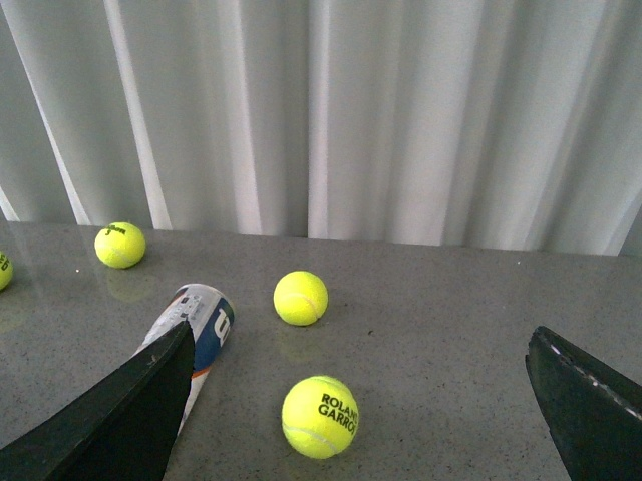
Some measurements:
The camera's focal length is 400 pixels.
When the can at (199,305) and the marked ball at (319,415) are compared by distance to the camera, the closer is the marked ball.
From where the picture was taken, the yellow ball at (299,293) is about 0.478 metres away.
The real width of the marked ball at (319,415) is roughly 0.066 metres.
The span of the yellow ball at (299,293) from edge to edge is 0.065 metres.
